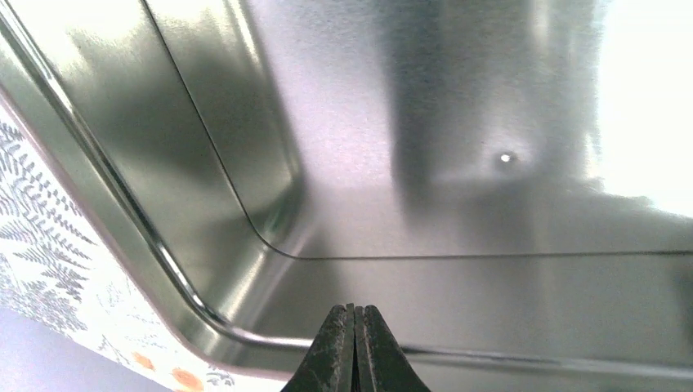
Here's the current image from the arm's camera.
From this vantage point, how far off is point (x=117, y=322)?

24.6cm

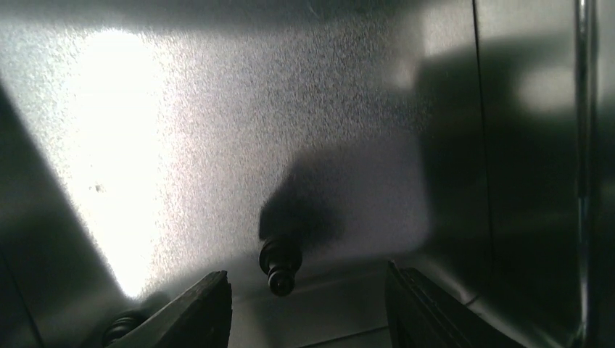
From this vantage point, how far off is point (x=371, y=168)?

12.1cm

